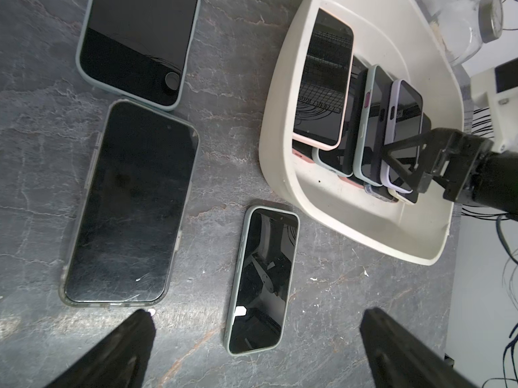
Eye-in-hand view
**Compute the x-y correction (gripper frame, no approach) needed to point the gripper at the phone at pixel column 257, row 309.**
right: 0.001 m, down: 0.135 m

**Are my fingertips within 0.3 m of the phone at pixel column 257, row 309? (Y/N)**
Y

